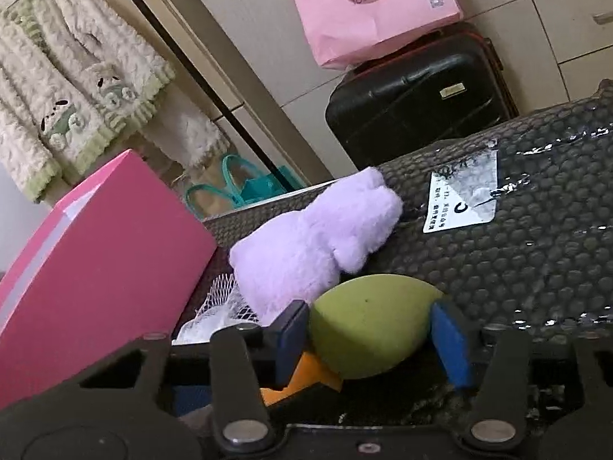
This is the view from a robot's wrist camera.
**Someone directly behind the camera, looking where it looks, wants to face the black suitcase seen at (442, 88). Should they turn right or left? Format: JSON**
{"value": "right"}

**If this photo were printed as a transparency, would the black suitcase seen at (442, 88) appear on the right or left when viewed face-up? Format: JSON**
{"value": "right"}

